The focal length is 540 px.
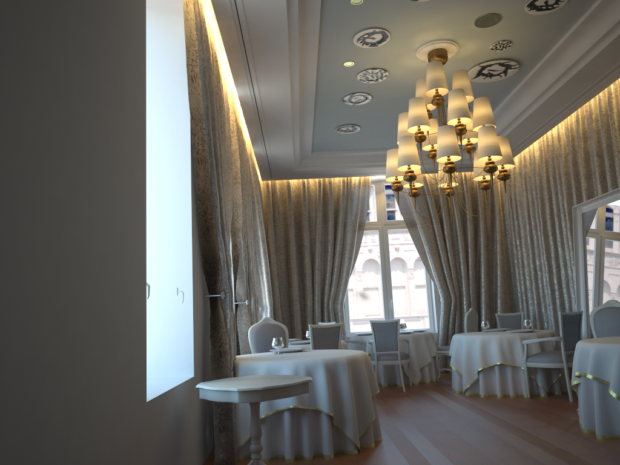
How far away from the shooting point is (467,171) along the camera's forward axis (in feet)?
37.0

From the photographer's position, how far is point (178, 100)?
15.6 feet

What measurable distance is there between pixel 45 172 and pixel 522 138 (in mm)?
8791

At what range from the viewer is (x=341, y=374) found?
4.81 metres

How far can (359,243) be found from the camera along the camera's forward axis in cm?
1116

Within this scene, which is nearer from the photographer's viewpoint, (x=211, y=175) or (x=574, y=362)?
(x=211, y=175)

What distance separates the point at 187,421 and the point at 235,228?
3.38m

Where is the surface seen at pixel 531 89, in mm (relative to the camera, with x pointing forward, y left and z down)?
(7650, -3162, -2031)

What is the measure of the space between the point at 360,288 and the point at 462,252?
7.09 m

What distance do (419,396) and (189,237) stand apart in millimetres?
4715

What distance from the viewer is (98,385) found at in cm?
234

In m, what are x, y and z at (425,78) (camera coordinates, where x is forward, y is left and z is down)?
(6.58, -1.41, -1.89)

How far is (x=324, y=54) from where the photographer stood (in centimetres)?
647

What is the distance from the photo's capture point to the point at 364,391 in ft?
16.3

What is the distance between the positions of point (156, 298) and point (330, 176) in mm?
7037

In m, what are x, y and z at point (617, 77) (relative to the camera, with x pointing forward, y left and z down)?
(6.94, -3.97, -2.00)

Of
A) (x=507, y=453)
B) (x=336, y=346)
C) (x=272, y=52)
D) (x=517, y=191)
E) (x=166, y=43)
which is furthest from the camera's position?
(x=517, y=191)

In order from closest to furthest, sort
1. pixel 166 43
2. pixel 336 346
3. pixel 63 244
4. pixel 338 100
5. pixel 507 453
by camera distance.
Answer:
pixel 63 244, pixel 507 453, pixel 166 43, pixel 336 346, pixel 338 100

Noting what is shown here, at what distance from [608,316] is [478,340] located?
1.84m

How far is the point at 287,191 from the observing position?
36.7 feet

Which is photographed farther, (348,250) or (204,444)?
(348,250)

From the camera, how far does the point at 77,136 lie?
223 centimetres
